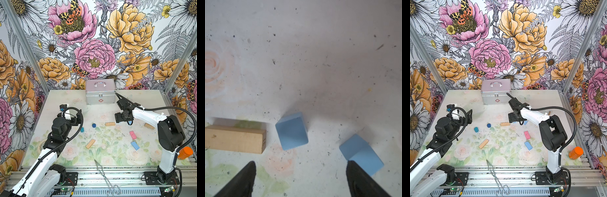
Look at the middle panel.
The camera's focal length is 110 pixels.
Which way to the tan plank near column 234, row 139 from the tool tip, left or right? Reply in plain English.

Compared with the jaws, the tan plank near column 234, row 139 is off to the left.

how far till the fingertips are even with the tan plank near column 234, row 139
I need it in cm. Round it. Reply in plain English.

Depth-wise, along the approach, the tan plank near column 234, row 139 lies in front of the fingers by 4 cm.

